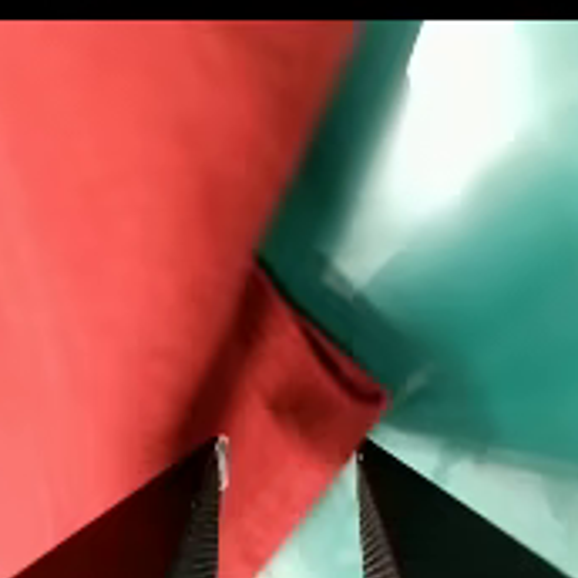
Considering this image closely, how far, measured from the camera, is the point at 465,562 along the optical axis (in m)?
0.11

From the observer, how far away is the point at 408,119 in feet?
0.49

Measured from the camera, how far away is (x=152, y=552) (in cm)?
10.8

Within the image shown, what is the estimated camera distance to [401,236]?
0.16 m

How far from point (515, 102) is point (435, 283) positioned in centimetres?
3.9

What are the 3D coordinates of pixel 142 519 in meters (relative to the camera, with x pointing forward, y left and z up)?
(0.119, 0.023, -0.036)

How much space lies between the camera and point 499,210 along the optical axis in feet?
0.49

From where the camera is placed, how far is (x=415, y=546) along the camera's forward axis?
0.12 m

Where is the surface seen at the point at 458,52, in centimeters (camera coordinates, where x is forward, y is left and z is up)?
(14.2, -3.0, 4.2)

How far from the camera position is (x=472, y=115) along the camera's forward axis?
145mm

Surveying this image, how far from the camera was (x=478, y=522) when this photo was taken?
126 millimetres

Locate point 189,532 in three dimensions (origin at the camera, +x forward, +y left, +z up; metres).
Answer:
(0.117, 0.015, -0.038)

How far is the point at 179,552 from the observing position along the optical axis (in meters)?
0.11
